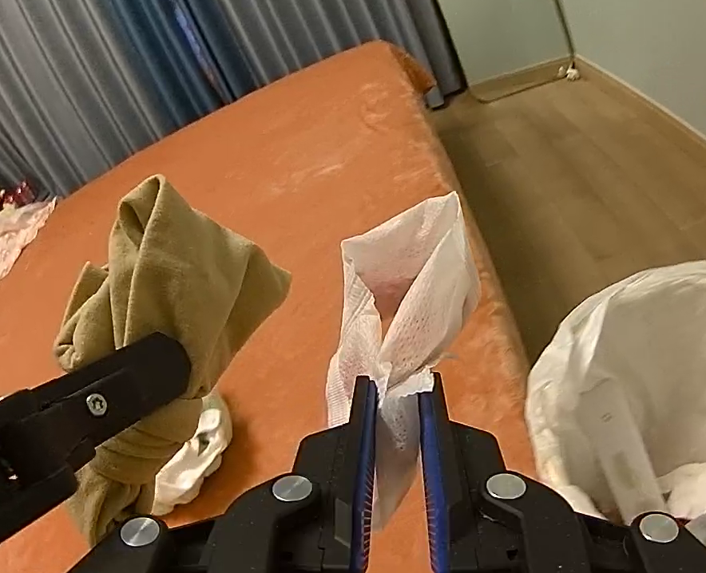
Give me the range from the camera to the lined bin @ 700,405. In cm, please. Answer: About 40.1 cm
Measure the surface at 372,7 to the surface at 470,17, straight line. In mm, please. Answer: About 409 mm
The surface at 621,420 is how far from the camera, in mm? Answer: About 371 mm
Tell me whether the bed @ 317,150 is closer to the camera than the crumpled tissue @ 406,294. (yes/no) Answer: No
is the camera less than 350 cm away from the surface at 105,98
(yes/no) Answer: Yes
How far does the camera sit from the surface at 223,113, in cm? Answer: About 148.2 cm
